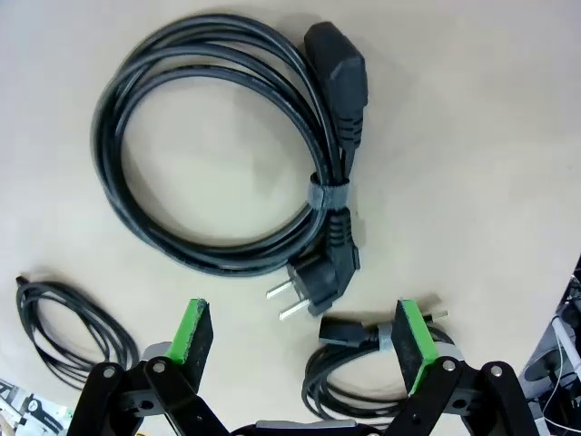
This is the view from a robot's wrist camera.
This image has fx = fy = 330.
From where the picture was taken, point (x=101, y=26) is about 14.1 cm away.
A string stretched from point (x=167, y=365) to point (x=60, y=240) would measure 20.5 cm.
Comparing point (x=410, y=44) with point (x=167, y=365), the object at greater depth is point (x=410, y=44).
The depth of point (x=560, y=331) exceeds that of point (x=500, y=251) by 96.9 cm.
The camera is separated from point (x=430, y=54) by 13.9 cm.
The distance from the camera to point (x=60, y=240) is 22.4 cm.
